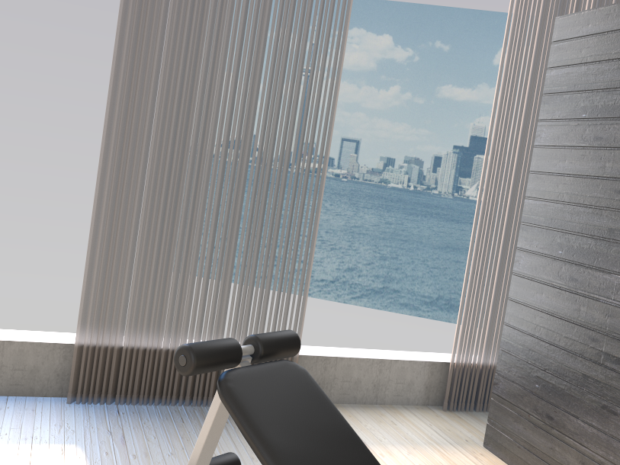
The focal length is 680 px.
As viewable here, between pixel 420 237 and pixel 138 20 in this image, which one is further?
pixel 420 237

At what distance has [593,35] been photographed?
3.00 m

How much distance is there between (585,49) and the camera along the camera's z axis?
304cm

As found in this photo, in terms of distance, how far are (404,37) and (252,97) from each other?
30206 mm

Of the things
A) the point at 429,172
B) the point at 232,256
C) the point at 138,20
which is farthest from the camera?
the point at 429,172

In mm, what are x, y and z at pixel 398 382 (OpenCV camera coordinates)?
(497, 843, 3847)

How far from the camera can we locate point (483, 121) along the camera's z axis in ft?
103

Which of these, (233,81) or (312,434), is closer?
(312,434)

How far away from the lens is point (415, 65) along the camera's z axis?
104 ft

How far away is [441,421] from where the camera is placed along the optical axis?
3701 mm

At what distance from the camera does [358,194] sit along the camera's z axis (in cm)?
3268

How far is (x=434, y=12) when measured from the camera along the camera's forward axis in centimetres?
3152

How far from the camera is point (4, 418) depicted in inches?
114

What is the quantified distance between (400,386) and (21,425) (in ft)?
6.54

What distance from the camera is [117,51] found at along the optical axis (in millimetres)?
3007

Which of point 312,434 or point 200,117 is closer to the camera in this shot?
point 312,434

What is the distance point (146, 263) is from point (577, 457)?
206cm

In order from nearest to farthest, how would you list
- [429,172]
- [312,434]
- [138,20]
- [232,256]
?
1. [312,434]
2. [138,20]
3. [232,256]
4. [429,172]

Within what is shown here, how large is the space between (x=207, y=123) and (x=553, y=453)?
2.15m

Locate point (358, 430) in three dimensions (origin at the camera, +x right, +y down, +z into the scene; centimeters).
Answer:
(24, 98, 339)

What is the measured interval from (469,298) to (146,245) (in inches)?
71.7

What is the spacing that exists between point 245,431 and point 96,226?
1749 mm

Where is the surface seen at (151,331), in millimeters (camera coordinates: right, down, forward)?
(-757, 471, 3236)
